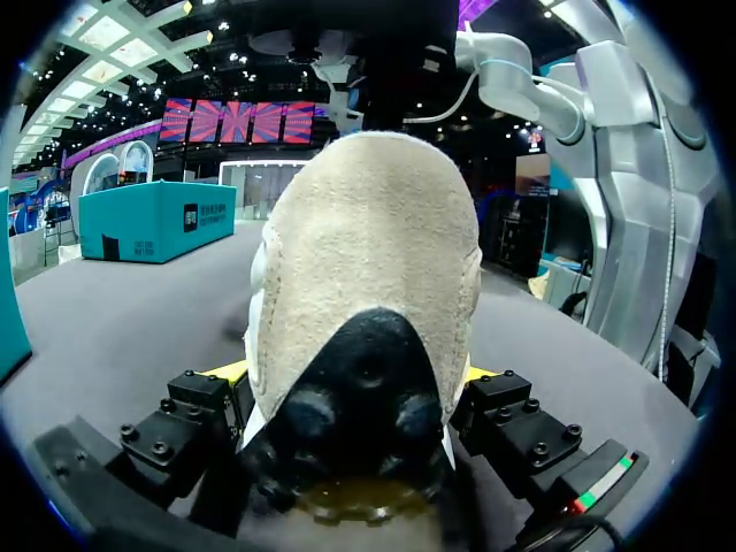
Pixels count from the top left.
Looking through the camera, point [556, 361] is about 16 cm away.
